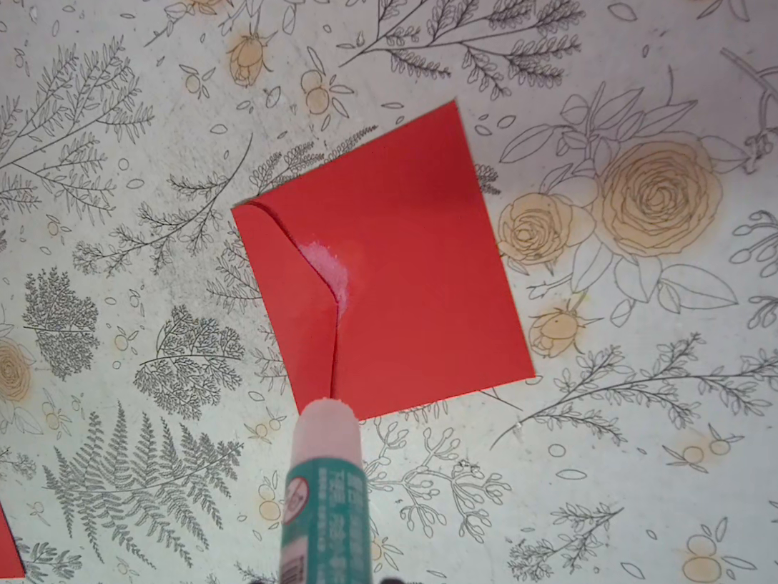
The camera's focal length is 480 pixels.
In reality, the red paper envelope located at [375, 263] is 0.103 m wide.
